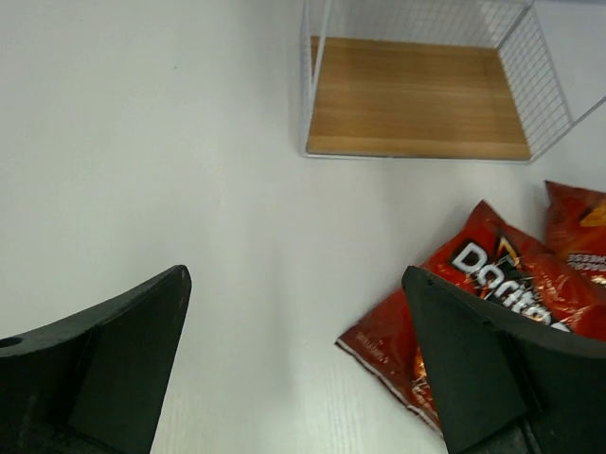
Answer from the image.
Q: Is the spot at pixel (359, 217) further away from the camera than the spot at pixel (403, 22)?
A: no
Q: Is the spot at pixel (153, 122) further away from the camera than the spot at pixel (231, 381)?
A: yes
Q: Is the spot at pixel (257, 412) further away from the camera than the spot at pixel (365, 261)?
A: no
